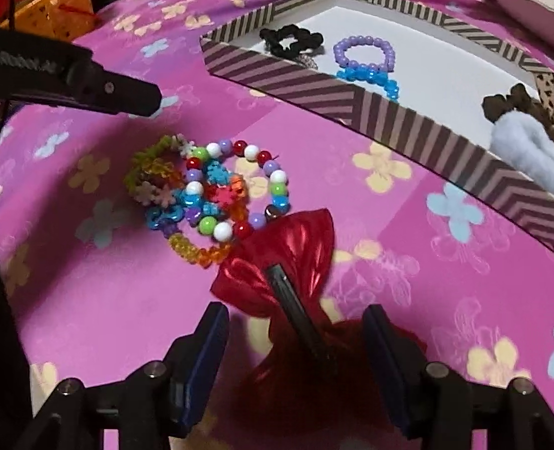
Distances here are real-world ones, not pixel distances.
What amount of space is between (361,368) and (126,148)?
8.43 inches

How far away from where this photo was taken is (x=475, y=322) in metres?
0.13

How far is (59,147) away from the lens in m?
0.22

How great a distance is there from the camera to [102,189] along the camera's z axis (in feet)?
0.62

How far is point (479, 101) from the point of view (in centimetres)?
21.3

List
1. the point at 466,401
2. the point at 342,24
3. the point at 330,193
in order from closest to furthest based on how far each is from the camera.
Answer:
1. the point at 466,401
2. the point at 330,193
3. the point at 342,24

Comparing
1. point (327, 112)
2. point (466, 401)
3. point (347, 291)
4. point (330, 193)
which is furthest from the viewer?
point (327, 112)

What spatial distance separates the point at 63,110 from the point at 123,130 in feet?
0.41

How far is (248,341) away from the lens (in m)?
0.13

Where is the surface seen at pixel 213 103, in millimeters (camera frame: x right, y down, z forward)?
(-51, -96, 227)

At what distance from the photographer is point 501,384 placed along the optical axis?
0.350 feet

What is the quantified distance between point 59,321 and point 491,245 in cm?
25.8

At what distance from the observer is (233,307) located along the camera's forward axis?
0.467ft

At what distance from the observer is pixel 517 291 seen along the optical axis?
13.1 centimetres

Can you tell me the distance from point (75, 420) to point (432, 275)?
16.1 centimetres

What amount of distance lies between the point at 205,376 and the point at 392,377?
56 millimetres

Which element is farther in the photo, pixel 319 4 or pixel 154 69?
pixel 319 4

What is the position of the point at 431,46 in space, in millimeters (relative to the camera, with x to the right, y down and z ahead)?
(168, -199, 265)

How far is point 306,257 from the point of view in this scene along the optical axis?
137 mm

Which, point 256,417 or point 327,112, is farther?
point 327,112

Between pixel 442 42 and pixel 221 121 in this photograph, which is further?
pixel 442 42

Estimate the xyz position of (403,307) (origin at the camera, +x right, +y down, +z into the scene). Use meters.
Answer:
(0.061, 0.040, 0.135)

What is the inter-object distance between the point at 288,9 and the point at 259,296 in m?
0.30
